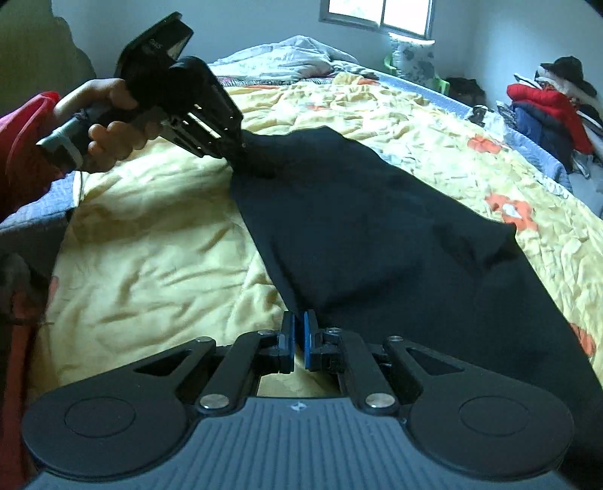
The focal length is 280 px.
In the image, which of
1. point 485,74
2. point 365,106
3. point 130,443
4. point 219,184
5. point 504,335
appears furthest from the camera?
point 485,74

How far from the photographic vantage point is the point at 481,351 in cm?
13.9

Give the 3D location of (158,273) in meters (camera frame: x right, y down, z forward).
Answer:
(-0.101, 0.015, 0.183)

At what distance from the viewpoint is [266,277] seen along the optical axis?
19.1 cm

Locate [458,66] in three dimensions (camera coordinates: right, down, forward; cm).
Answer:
(160.7, -189.4, 205.1)

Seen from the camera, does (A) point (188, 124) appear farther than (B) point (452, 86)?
No

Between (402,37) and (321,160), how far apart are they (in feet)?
7.61

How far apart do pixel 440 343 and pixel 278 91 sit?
64.8cm

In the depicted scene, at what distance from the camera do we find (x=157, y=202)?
0.24m

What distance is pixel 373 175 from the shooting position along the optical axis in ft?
0.92

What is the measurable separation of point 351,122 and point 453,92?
2.35m

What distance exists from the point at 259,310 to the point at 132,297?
8.8 cm

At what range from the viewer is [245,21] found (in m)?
1.48

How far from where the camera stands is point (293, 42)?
1.06 metres

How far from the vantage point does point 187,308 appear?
166 millimetres

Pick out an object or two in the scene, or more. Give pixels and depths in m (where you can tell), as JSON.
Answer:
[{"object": "window", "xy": [381, 14]}, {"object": "bed", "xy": [158, 241], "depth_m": 0.207}, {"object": "red sleeve", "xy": [22, 150]}]

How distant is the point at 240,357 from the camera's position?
0.247 ft

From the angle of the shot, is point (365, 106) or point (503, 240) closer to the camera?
point (503, 240)
